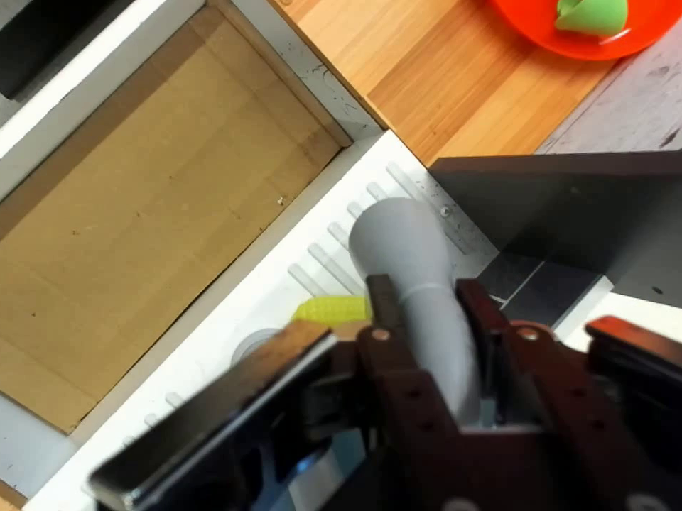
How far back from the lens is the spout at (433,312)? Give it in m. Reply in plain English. Along the camera's viewing axis, the spout at (433,312) is 0.149 m out.
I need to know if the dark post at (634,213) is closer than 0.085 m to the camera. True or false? false
